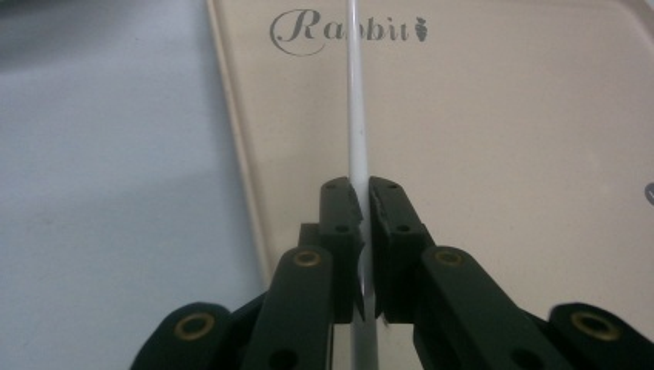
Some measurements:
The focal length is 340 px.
Checking: how far is the spot at pixel (424,191) from my camera right now? Reply in plain English. -> 0.165 meters or so.
Checking: how far is the spot at pixel (117,47) from my camera right now? Reply in plain English. -> 0.146 meters or so.
Checking: how far is the spot at pixel (522,207) from my camera right now? Reply in plain English. -> 0.181 meters or so.
Checking: how far is the spot at pixel (315,40) from my camera right now? Reply in plain English. -> 0.177 meters or so.
